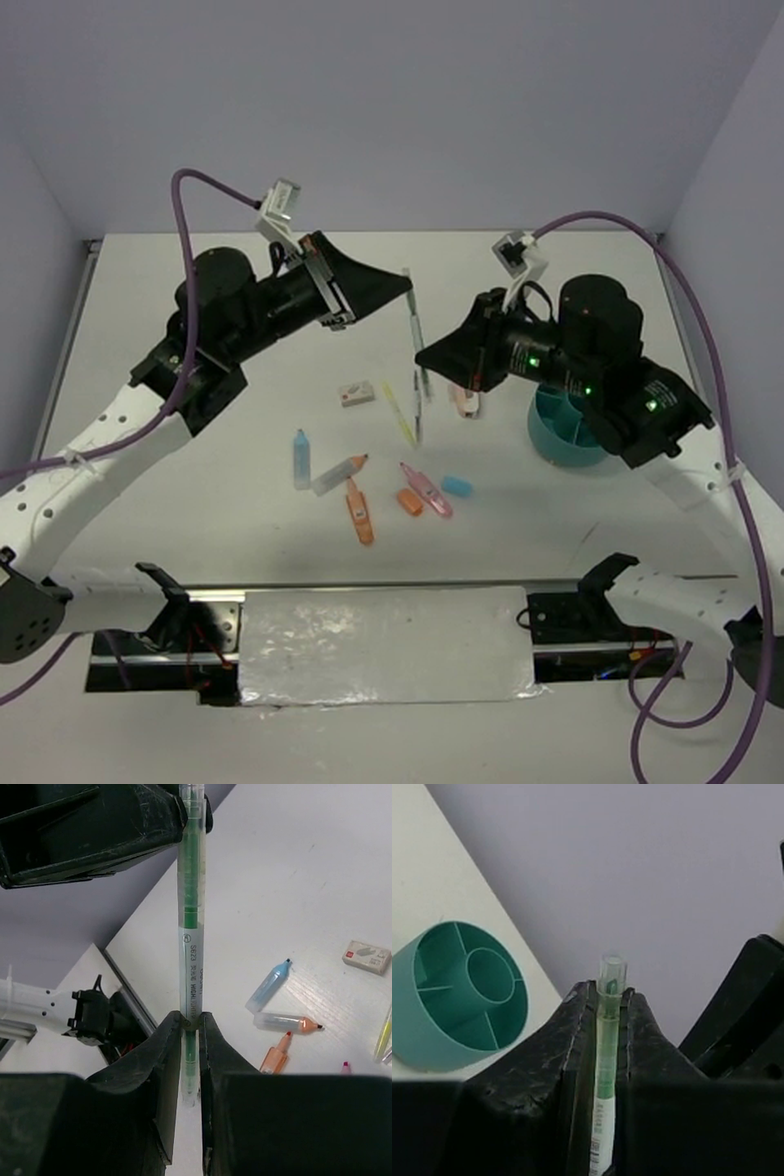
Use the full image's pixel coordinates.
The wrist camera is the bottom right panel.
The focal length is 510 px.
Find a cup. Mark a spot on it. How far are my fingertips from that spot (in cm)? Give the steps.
Where the fingertips would meet: at (609, 1000), depth ≈ 14.9 cm
Cup: at (423, 1043), depth ≈ 48.6 cm
Forward = object depth − fingertip depth = 48.6 − 14.9 = 33.7 cm
Right of the fingertips ≈ -19.2 cm
Down from the fingertips ≈ 7.9 cm
Total distance = √(forward² + right² + down²) = √(33.7² + (-19.2)² + 7.9²) = 39.6 cm
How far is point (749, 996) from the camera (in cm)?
21.8
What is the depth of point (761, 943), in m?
0.23
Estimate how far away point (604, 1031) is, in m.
0.13
